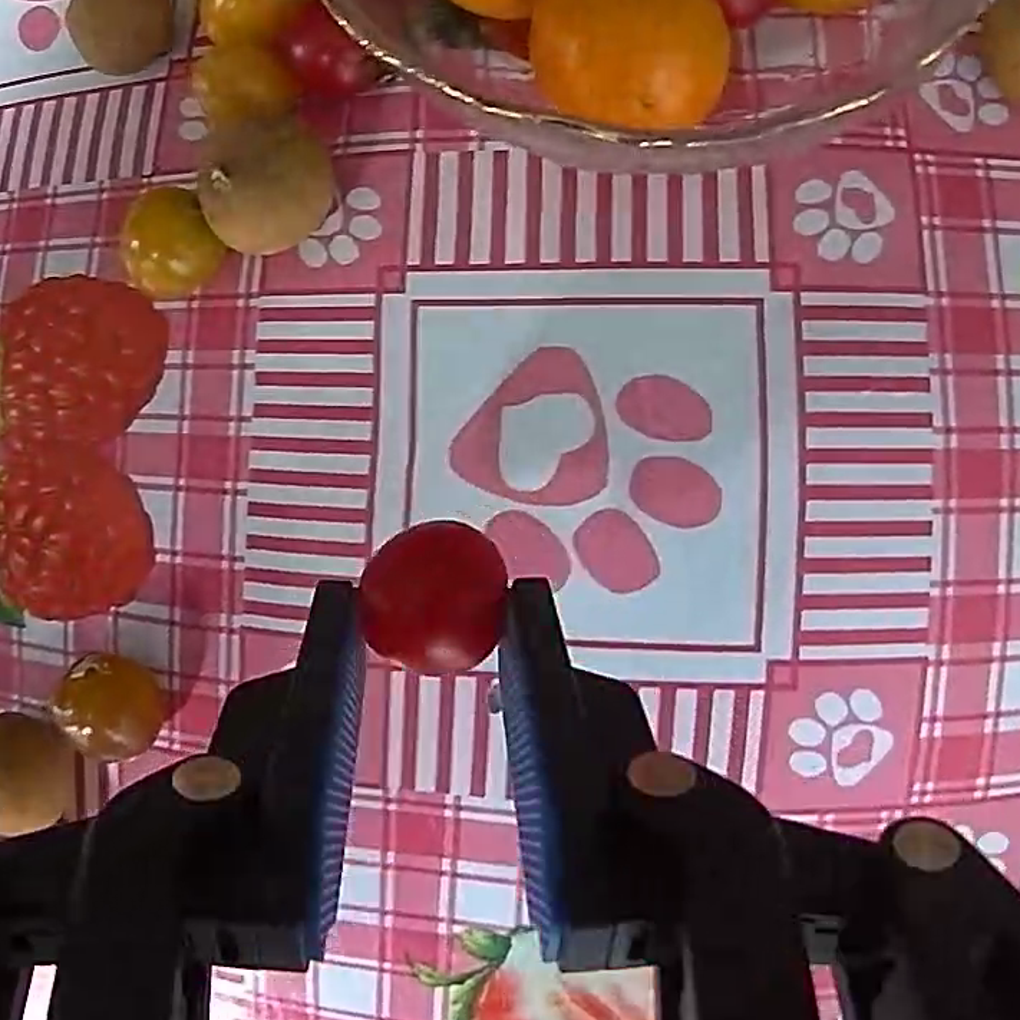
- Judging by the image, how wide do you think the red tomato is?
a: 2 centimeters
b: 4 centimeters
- a
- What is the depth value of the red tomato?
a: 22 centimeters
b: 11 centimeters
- b
